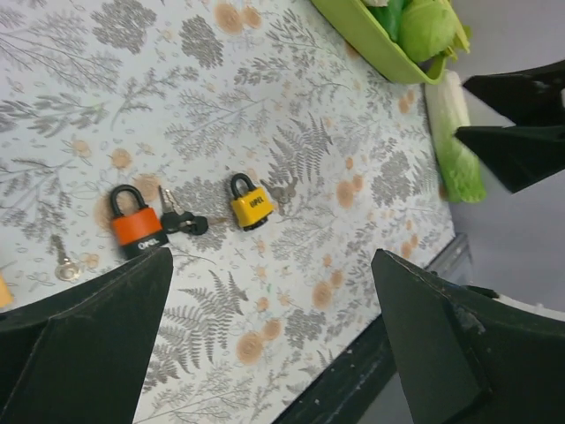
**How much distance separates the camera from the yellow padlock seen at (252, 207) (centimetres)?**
42.3 centimetres

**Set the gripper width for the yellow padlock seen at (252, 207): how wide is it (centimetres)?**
4.5 centimetres

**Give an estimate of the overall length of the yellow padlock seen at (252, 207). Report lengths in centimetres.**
7.0 centimetres

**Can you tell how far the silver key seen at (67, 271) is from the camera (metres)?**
0.318 metres

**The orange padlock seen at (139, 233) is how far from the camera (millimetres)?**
339 millimetres

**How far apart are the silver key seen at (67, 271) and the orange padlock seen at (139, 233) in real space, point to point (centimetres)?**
7.2 centimetres

